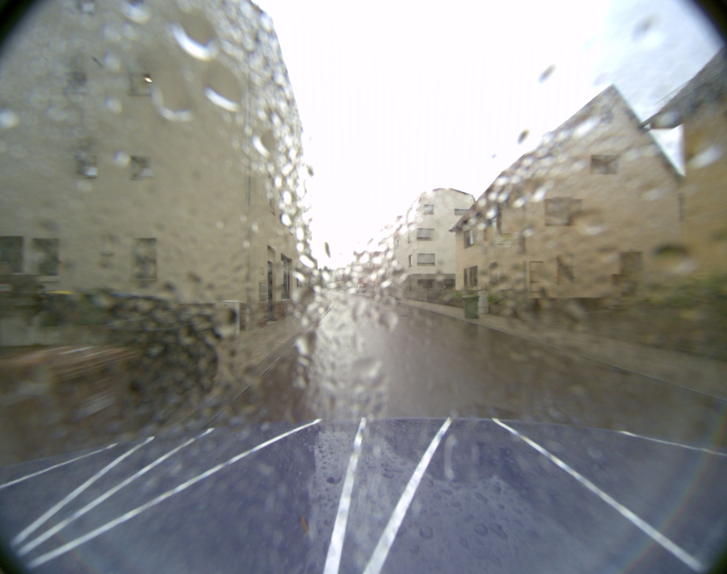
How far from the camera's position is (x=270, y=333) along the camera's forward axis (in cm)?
906

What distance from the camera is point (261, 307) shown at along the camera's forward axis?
9.47m

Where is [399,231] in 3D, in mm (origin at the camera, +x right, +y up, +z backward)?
(4628, 7887, -34286)

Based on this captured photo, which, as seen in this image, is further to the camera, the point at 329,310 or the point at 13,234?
the point at 329,310

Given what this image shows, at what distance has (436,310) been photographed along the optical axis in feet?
56.3

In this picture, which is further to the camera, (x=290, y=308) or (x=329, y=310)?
(x=329, y=310)

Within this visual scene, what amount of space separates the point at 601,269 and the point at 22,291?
20.1 m

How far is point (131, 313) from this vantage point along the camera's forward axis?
7.28 m

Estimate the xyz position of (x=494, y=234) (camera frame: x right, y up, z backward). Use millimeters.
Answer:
(7438, 3206, -14688)

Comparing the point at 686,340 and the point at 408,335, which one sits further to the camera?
the point at 408,335

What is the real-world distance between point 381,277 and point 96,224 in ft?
128

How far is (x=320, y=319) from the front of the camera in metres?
13.3

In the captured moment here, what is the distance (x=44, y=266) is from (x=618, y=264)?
75.4 feet

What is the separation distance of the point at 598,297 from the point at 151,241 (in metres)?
18.4

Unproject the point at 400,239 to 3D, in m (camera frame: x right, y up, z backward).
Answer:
(4.65, 6.53, -33.42)

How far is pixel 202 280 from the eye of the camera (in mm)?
8793

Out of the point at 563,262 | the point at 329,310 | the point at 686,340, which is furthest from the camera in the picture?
the point at 329,310

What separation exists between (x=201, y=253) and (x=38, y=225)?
534cm

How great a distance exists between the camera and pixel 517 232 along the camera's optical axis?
12.3m

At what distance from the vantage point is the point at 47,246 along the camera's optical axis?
8.71 metres

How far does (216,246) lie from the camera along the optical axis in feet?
28.8

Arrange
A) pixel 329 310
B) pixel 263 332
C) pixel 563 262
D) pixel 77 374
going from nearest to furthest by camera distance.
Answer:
pixel 77 374 < pixel 263 332 < pixel 563 262 < pixel 329 310

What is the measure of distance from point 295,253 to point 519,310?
12.2 m
